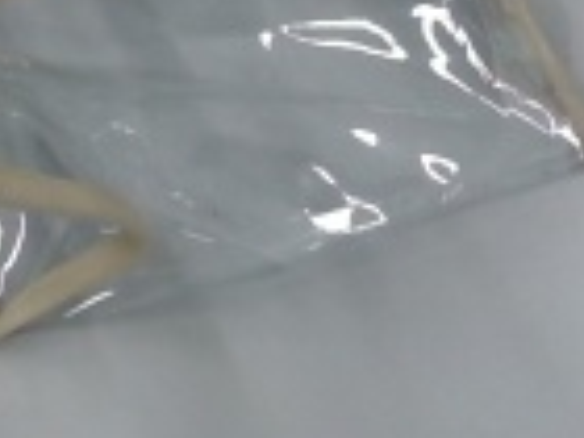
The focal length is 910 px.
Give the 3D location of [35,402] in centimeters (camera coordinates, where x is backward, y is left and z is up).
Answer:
(-28.1, 8.0, -5.8)

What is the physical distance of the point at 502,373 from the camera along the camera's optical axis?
1.003 feet

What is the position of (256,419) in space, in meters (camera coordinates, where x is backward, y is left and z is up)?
(-0.287, 0.011, -0.064)

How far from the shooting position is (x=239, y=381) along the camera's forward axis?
29.3cm

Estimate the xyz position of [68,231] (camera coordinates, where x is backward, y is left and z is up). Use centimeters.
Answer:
(-31.2, 7.7, -0.5)

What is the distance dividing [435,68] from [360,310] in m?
0.116

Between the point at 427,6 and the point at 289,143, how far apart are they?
0.097 meters

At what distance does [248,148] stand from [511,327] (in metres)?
0.115

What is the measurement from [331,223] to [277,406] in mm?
73

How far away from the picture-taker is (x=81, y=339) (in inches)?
11.55

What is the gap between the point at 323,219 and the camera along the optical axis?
1.079 feet

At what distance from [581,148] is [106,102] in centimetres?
18.5

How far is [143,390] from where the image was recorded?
0.942 ft

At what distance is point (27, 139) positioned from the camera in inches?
12.93

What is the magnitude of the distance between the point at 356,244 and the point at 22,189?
0.145 m

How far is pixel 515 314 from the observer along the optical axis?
319 millimetres

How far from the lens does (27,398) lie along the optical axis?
281mm

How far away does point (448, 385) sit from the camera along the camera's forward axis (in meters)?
0.301
